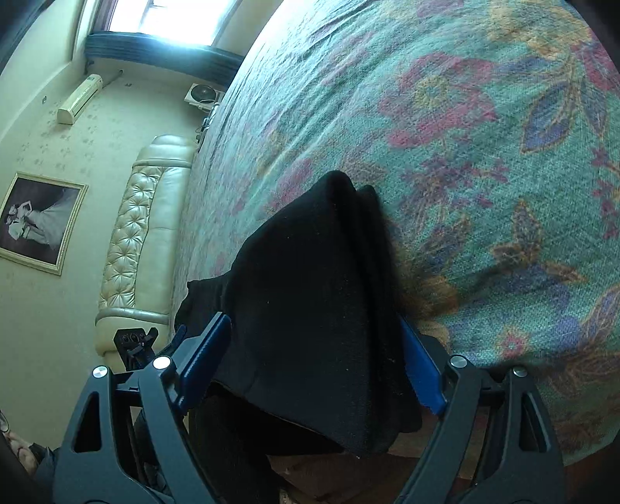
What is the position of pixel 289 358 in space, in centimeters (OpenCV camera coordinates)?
(-1.2, 6.5, 13.3)

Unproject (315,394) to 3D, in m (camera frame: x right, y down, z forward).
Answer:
(0.003, 0.077, 0.111)

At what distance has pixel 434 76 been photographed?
89 mm

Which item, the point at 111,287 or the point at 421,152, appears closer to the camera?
the point at 421,152

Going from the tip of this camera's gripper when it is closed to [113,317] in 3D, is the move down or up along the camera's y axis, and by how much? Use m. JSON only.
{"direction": "down", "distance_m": 0.388}

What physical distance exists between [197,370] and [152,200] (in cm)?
192.0

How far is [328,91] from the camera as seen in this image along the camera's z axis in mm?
175

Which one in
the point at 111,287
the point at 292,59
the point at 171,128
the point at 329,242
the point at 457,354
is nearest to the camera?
the point at 457,354

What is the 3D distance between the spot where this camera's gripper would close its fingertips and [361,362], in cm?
4.2

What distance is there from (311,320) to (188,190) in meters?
1.75

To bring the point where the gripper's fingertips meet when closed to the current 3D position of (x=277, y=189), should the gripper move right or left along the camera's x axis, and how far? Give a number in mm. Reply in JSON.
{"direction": "left", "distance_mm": 32}

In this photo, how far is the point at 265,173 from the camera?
260 mm

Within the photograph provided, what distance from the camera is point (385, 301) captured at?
0.10 metres

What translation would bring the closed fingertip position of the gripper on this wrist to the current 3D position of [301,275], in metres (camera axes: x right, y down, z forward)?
(-0.006, -0.022, 0.006)

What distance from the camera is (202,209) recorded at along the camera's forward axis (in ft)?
2.27

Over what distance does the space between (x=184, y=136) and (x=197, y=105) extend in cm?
64.3

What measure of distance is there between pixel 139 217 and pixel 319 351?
1.88 metres

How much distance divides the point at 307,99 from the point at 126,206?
6.254ft

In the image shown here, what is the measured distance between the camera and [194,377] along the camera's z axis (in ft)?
0.23

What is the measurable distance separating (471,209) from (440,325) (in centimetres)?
4.6

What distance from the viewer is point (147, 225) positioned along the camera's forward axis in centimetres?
145.2

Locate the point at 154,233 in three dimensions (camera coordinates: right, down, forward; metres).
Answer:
(-1.117, -0.125, 1.446)

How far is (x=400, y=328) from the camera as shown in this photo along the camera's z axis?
0.09 meters

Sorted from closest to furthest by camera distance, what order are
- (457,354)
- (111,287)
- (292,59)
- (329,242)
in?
1. (457,354)
2. (329,242)
3. (292,59)
4. (111,287)

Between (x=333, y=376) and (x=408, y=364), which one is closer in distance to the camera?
(x=408, y=364)

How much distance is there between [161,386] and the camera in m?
0.05

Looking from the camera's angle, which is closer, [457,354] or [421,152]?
[457,354]
